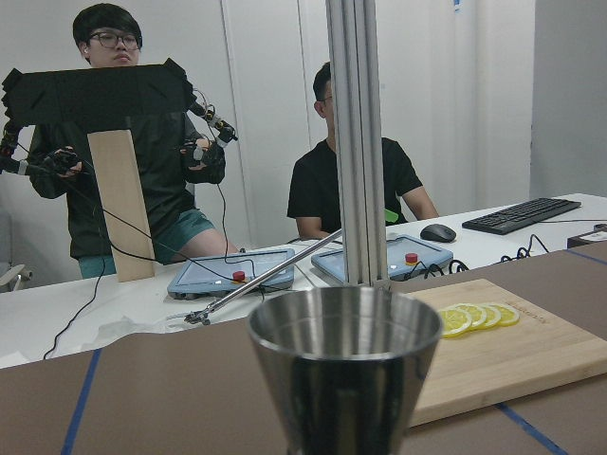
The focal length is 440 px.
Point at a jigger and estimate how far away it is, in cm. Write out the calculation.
Location: (355, 381)
Endpoints: (263, 370), (427, 370)
Size in the image = 427 − 263 = 164 px
Real size ≈ 8.3 cm
Distance = focal length × real size ÷ size in the image = 440 × 8.3 ÷ 164 = 22.3 cm
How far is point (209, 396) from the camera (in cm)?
47.6
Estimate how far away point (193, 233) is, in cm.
152.2
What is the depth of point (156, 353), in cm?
57.7
